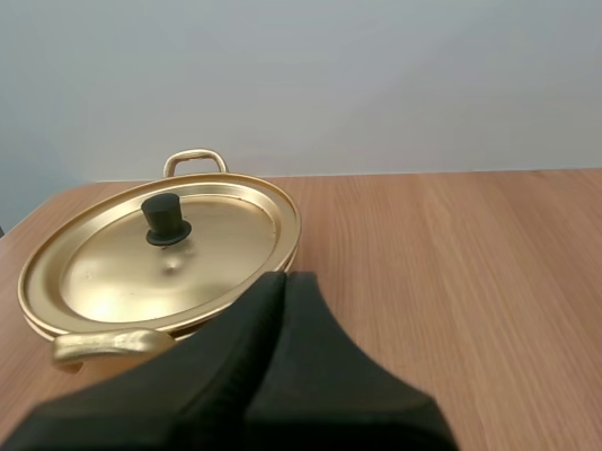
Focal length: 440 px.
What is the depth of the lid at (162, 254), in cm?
26.5
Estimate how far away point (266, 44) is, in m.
0.436
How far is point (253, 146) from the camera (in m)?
0.493
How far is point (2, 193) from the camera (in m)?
0.534
